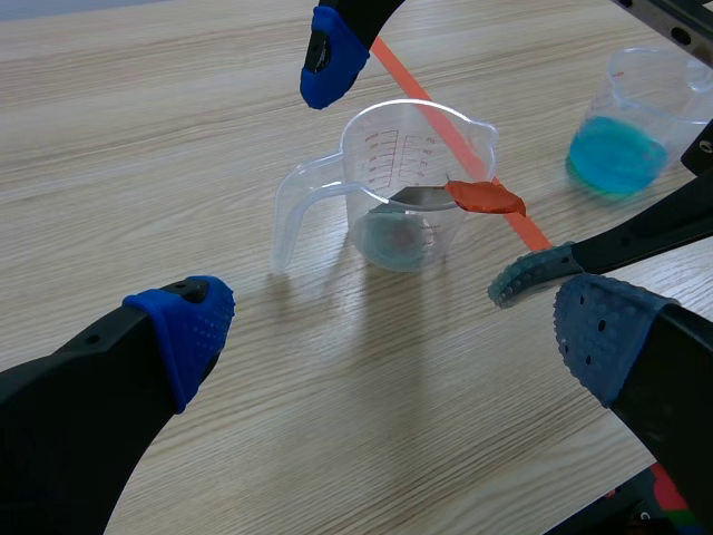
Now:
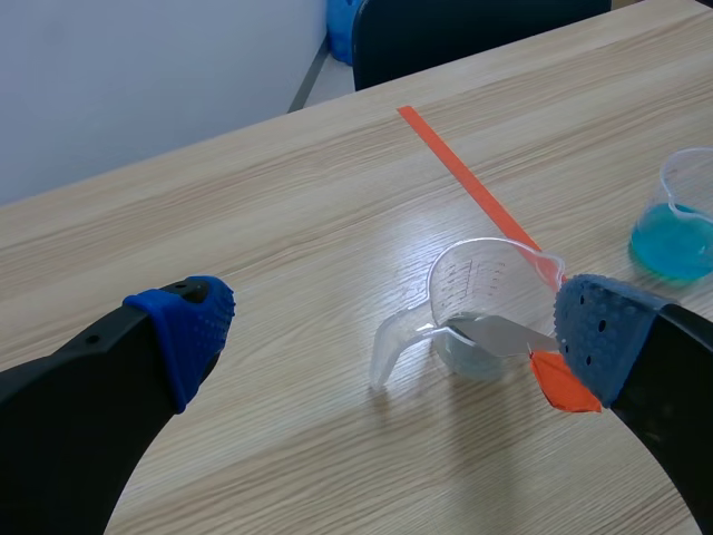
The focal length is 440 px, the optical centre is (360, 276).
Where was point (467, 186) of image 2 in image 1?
[404, 87]
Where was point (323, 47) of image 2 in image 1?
out of view
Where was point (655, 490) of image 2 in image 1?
[571, 391]
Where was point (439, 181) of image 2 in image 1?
[375, 78]
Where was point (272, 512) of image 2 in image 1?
hidden
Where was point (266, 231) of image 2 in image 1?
[170, 107]
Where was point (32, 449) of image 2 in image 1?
on the gripper
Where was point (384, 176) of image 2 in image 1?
hidden
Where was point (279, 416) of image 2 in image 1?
hidden
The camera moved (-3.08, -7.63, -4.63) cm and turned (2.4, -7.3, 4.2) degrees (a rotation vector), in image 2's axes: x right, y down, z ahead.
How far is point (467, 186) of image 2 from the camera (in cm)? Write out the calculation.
In image 1: (404, 87)
Lens distortion: small
Without the rotation = (404, 87) rotated by (-2.4, 7.3, -4.2) degrees = (447, 100)
Parallax in y = 100 − 186 = -86 px
Pixels from centre = 100 − 276 = -176 px
Depth = (focal length × move down − pixels from centre × move ahead) / parallax = (440 × (-7.63) − (-176) × (-4.63)) / (-86) = (-3357.2 − 814.88) / (-86) = -4172.08 / (-86) = 48.5 cm
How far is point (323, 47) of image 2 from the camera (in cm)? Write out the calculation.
In image 1: out of view, so can't triangulate
Estimated depth ≈ 200.8 cm
